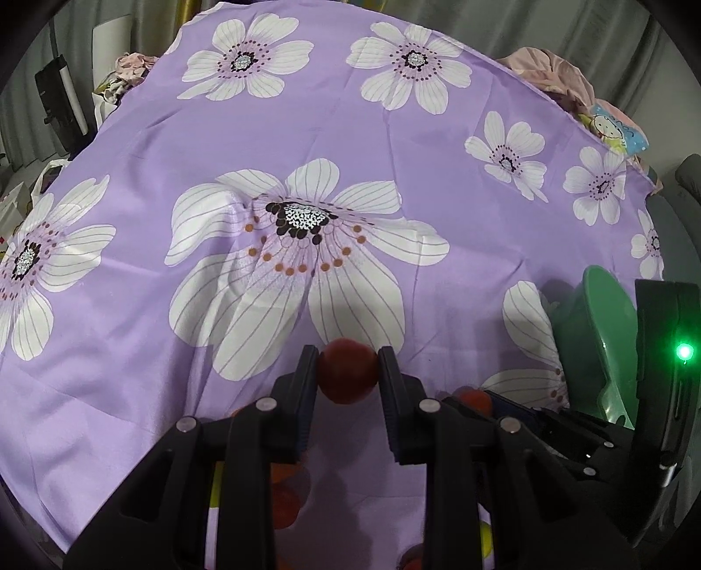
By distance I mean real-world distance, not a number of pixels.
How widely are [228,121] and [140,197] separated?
0.185 meters

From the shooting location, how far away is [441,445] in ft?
0.197

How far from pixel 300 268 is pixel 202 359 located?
0.092 meters

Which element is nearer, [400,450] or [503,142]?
[400,450]

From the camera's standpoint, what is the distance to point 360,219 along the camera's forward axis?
8.49 inches

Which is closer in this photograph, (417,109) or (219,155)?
(219,155)

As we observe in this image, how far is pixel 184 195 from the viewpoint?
181 mm

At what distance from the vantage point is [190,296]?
134 millimetres

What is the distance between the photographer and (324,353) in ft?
0.368

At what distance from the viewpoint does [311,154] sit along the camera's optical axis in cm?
29.0

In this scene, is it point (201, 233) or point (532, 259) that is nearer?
point (201, 233)

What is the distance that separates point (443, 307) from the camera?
20.7 centimetres

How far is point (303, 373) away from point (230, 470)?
1.95 inches

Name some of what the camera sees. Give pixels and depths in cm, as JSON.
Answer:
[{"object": "dark red tomato", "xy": [348, 371], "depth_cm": 10.7}]

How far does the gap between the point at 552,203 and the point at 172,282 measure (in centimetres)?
68.3

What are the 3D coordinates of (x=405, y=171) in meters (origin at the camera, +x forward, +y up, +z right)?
(0.318, 0.147, 0.068)

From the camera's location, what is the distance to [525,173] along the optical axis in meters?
0.494

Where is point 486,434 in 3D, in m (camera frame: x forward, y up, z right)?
(0.067, -0.046, 0.042)
